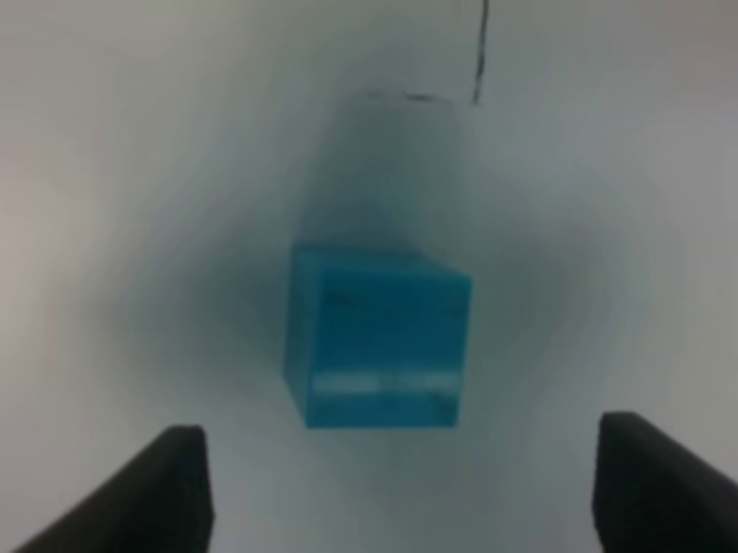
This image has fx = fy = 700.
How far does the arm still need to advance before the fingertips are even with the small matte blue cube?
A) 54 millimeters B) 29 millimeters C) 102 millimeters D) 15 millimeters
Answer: A) 54 millimeters
